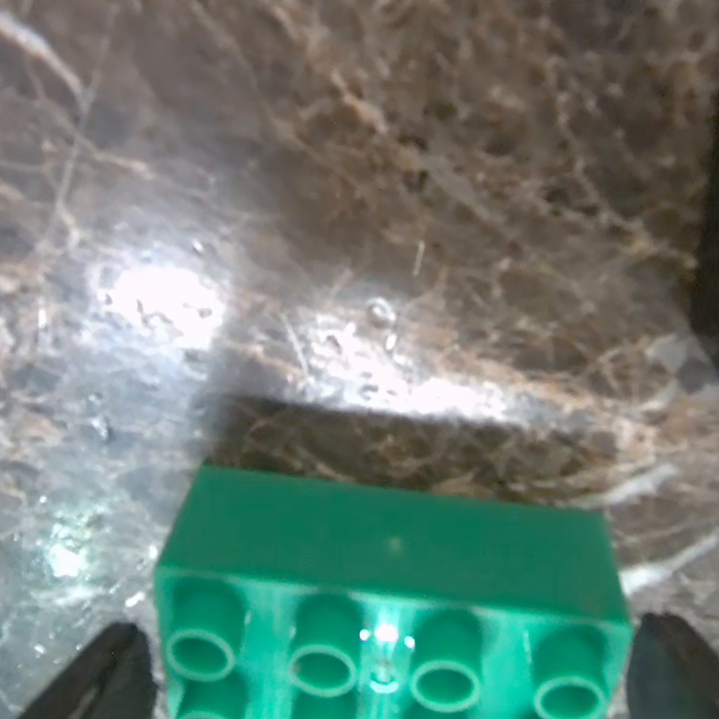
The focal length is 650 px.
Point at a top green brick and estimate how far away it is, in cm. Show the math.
Location: (407, 623)
Edge pixels: (159, 607), (624, 662)
Size in pixels = √((624 − 159)² + (662 − 607)²) = 468 px
Physical size ≈ 6.3 cm
Distance from the camera = focal length × physical size / size in pixels = 650 × 6.3 / 468 = 8.8 cm
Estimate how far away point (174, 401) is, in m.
0.098
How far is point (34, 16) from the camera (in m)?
0.076
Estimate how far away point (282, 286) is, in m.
0.089
